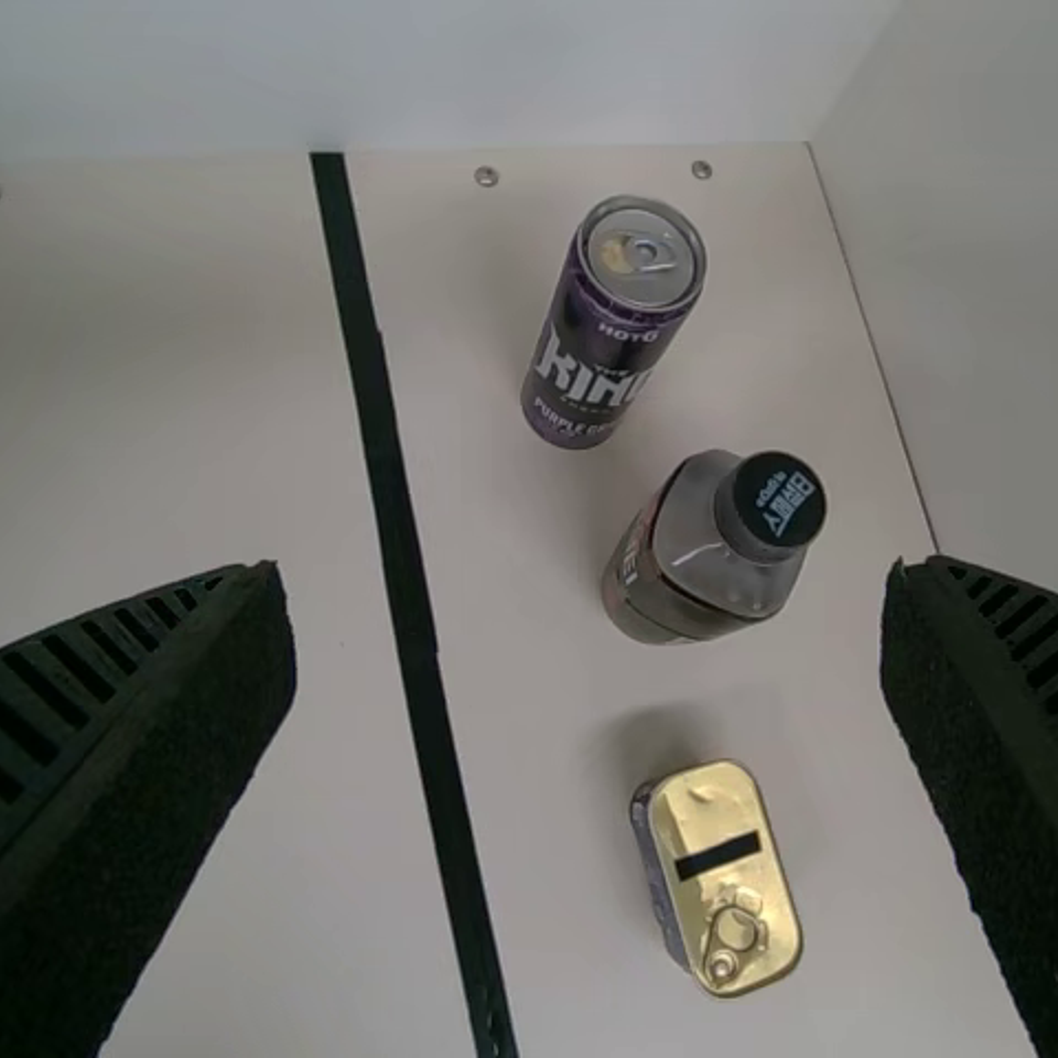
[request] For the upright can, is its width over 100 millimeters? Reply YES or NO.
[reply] NO
